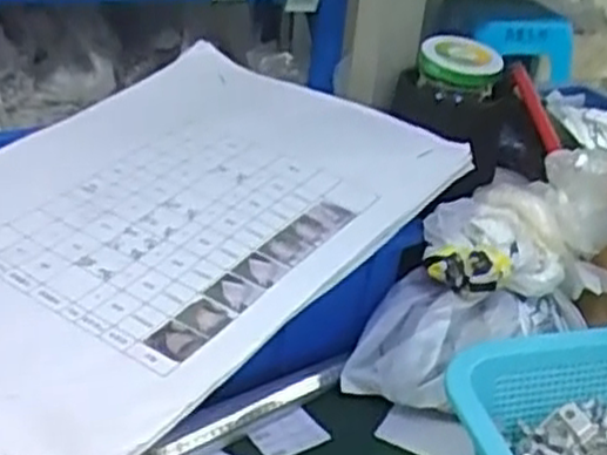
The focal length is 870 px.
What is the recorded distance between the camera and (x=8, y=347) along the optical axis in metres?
0.36

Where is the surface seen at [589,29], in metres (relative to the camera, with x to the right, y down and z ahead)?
(0.729, -0.503, 2.193)

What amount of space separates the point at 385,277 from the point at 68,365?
0.20m

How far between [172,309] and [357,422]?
0.14m

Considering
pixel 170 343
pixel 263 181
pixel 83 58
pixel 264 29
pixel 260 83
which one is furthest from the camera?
pixel 83 58

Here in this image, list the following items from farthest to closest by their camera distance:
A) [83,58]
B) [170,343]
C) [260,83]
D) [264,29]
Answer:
[83,58] > [264,29] > [260,83] > [170,343]

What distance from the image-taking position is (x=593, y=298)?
0.49 m

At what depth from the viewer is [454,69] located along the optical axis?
481mm

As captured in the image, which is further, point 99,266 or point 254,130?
point 254,130

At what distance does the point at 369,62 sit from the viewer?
520 millimetres

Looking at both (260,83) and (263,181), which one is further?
(260,83)

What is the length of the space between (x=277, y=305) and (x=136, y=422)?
0.08 meters

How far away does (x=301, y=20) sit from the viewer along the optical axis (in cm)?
180.2

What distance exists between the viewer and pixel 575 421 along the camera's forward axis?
0.40 meters

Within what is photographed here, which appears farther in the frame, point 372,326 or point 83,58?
point 83,58

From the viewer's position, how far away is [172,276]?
403 mm

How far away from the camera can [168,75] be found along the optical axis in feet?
1.82

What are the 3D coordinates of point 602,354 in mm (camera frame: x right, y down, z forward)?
(152, 65, 437)

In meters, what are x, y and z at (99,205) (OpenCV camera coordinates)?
(-0.105, -0.011, 0.449)

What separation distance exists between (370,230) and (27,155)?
8.07 inches

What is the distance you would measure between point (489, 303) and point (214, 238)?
15.4 cm

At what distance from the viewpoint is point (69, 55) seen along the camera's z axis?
2.36 meters

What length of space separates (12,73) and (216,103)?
233.2 centimetres
